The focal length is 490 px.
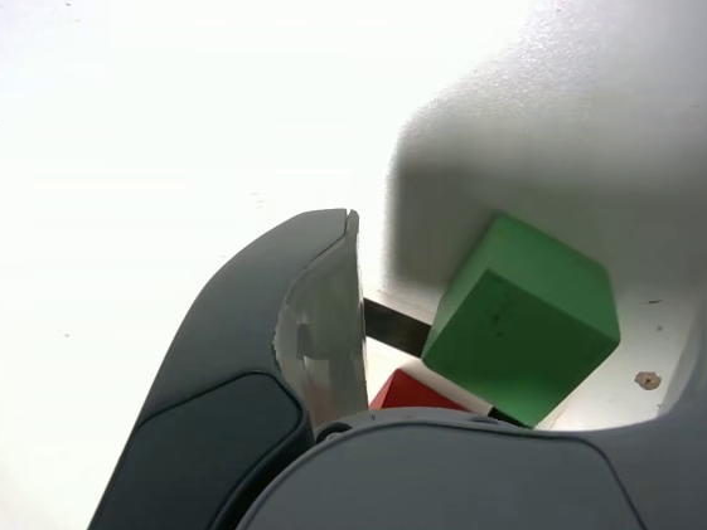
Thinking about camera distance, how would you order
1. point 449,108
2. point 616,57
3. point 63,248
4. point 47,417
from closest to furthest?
point 616,57 < point 449,108 < point 63,248 < point 47,417

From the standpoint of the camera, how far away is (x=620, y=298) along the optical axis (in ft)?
0.527

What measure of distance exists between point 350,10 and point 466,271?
3.42 inches

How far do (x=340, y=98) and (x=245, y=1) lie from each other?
0.139ft

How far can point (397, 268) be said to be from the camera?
18.3 cm

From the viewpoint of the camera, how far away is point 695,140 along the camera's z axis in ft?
0.432

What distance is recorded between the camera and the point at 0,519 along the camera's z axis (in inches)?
18.59

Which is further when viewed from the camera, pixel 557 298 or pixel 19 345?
pixel 19 345

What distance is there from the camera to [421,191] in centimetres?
16.5

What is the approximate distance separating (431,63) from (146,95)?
10.7 cm

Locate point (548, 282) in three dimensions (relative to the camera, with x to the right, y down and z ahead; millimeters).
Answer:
(53, 5, 134)

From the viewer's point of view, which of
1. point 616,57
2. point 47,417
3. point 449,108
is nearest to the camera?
point 616,57

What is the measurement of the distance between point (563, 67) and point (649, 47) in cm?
2.0

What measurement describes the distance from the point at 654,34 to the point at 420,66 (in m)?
0.061

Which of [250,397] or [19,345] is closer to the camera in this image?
[250,397]

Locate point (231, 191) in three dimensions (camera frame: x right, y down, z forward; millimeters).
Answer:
(-48, -28, 191)

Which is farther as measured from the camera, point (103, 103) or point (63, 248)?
point (63, 248)

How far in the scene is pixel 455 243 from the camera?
0.171 meters

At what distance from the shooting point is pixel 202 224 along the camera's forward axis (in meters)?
0.204

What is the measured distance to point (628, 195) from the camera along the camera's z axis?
0.473ft

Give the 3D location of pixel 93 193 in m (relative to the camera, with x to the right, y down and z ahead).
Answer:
(-0.115, -0.032, 0.217)

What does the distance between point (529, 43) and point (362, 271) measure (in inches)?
3.77

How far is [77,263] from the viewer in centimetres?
24.4
